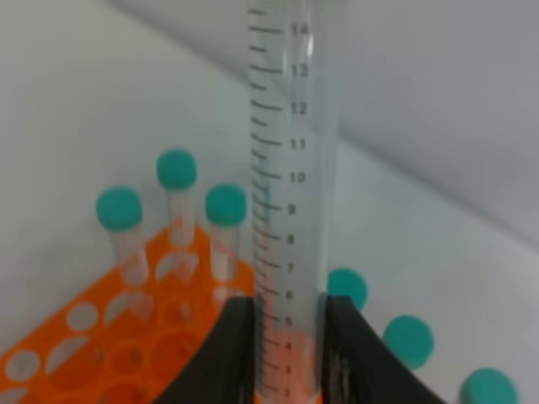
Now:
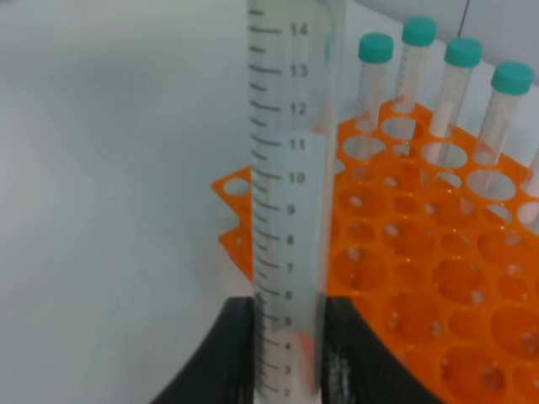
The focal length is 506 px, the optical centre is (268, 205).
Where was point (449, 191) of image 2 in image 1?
hidden
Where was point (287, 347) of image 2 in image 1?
moved
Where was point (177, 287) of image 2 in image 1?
out of view
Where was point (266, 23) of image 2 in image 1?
moved
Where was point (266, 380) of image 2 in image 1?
moved
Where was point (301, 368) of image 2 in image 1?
moved
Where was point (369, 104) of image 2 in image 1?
[128, 257]
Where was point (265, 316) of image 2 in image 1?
moved
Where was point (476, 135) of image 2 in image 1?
hidden
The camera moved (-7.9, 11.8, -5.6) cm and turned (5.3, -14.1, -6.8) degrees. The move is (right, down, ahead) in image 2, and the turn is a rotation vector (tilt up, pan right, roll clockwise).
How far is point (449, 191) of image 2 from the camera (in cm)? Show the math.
Match in image 1: hidden, so can't triangulate
Depth ≈ 32.7 cm
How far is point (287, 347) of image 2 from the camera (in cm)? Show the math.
Match in image 1: it moved, so can't triangulate
Depth ≈ 10.6 cm
